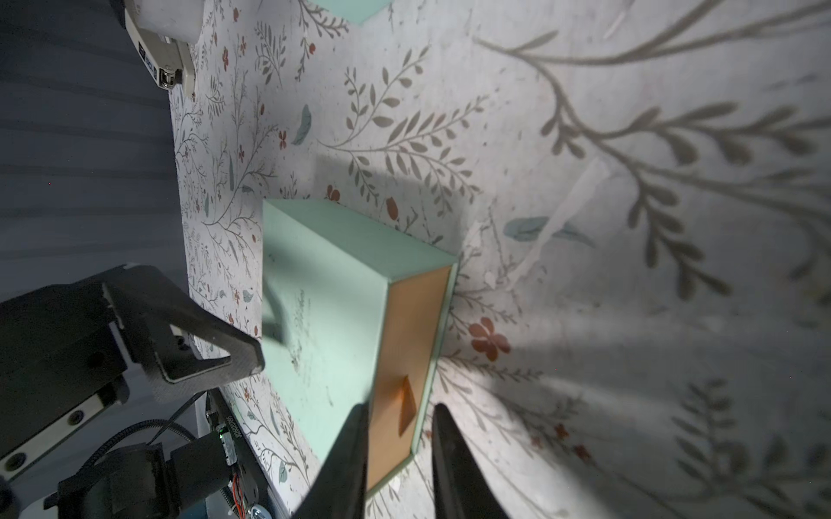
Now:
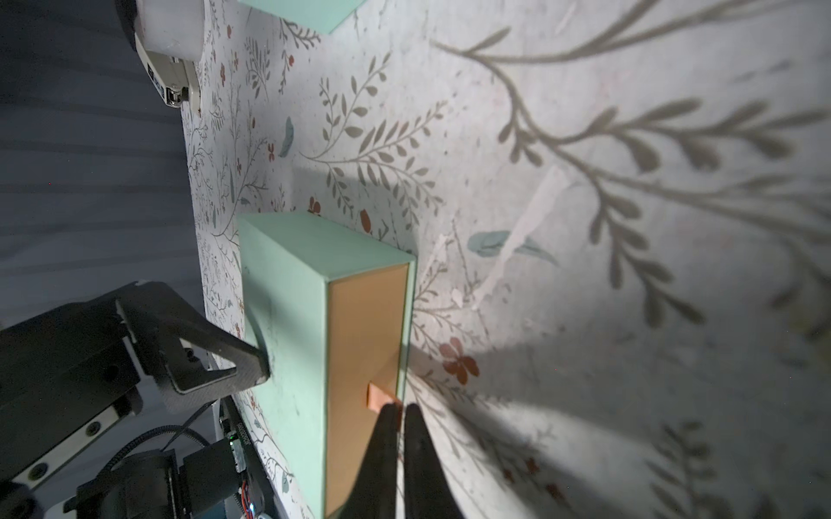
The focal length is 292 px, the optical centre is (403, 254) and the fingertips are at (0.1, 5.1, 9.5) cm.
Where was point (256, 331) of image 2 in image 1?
[276, 317]
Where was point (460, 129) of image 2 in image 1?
[502, 122]
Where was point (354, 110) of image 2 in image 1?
[384, 100]
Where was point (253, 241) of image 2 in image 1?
[279, 227]
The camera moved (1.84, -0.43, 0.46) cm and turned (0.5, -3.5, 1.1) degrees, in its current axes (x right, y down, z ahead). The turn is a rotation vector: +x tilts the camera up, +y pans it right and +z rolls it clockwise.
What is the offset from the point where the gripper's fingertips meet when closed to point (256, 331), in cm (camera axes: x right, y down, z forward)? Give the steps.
Match in image 1: (276, 317)
Lens distortion: small
With the camera's turn undone = (276, 317) rotated by (-0.5, 3.5, -1.1) degrees = (298, 320)
Disparity in x = 298 − 256 = 42 px
Pixels from centre = 298 − 403 = -105 px
Depth = (focal length × move right − pixels from centre × move ahead) ÷ disparity = (292 × 1.84 − (-105) × 0.46) ÷ 42 = (537.28 − (-48.3)) ÷ 42 = 585.58 ÷ 42 = 13.9 cm
Right of the camera ≈ -7.0 cm
Down from the camera ≈ 3.4 cm
From the fingertips = (right, down, depth) − fingertips = (-7.0, 3.4, 13.9) − (0.1, 5.1, 9.5) = (-7.1, -1.7, 4.4) cm
If I closed now, would that point be between the fingertips? no
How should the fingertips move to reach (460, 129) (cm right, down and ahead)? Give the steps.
Match in image 1: (502, 122)
Lens distortion: small
With the camera's turn undone = (502, 122) rotated by (-0.5, 3.5, -1.1) degrees = (519, 120)
Disparity in x = 519 − 460 = 59 px
Pixels from centre = 519 − 403 = 116 px
Depth = (focal length × move right − pixels from centre × move ahead) ÷ disparity = (292 × 1.84 − 116 × 0.46) ÷ 59 = (537.28 − 53.36) ÷ 59 = 483.92 ÷ 59 = 8.2 cm
Right of the camera ≈ 1.6 cm
Down from the camera ≈ -3.3 cm
From the fingertips = (right, down, depth) − fingertips = (1.6, -3.3, 8.2) − (0.1, 5.1, 9.5) = (1.5, -8.4, -1.3) cm
If I closed now, would that point be between the fingertips? no
